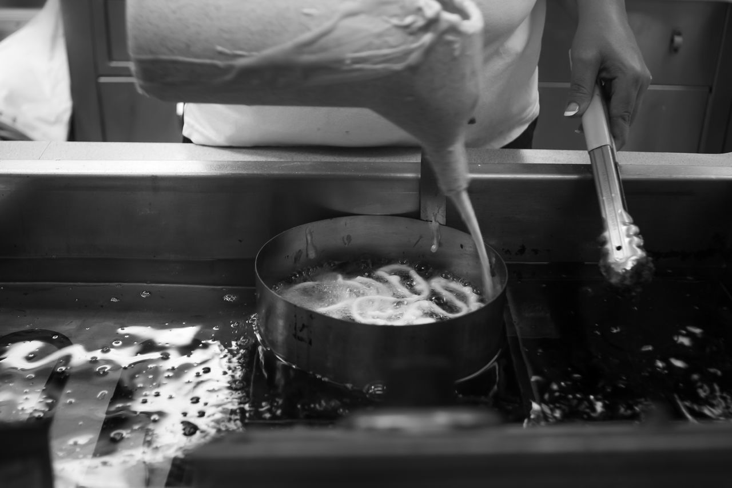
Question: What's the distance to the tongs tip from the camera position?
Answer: 93.1 cm

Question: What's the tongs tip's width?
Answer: 4.7 cm

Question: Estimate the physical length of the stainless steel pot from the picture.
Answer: 21.0 cm

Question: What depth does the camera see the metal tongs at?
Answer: 98.1 cm

